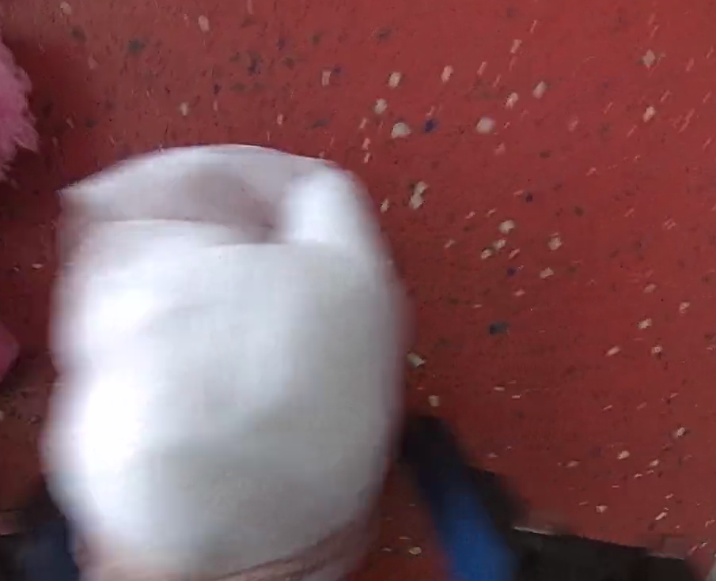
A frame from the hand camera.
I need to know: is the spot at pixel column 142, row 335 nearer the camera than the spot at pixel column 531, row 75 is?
Yes.
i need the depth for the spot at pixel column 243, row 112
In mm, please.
98 mm.
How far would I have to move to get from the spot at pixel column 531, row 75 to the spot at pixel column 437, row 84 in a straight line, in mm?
26 mm.
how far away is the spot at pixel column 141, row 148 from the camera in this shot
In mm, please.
94 mm.
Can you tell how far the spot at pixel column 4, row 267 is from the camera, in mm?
92 mm.
